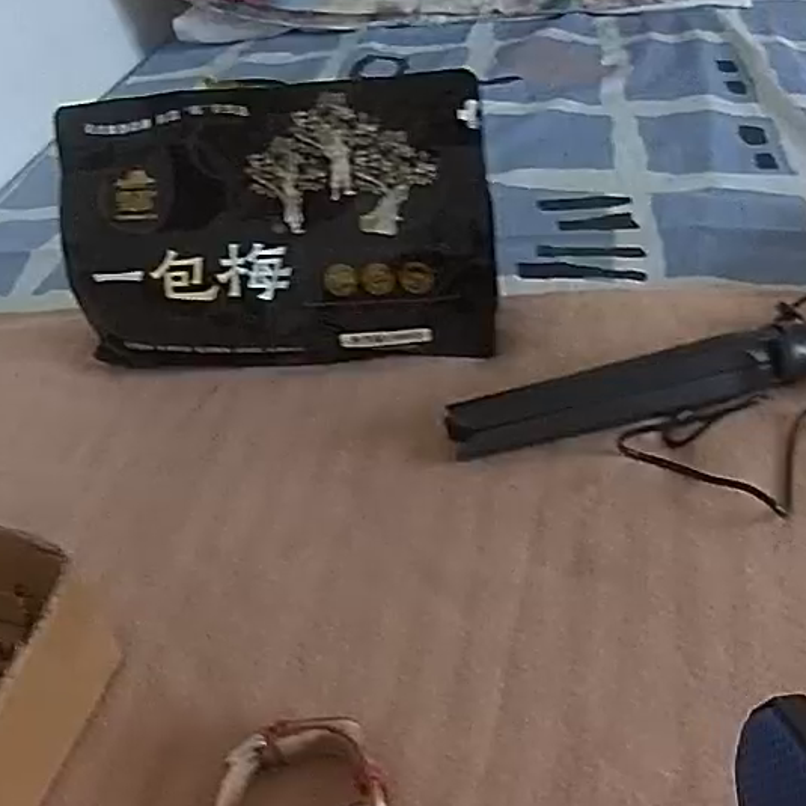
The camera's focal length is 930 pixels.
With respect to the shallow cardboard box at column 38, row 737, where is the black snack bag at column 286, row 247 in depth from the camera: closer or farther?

farther

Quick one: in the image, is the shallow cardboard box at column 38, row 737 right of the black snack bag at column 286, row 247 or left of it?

left

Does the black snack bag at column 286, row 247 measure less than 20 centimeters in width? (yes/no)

Yes.

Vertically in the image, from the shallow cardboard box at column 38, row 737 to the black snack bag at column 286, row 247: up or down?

up

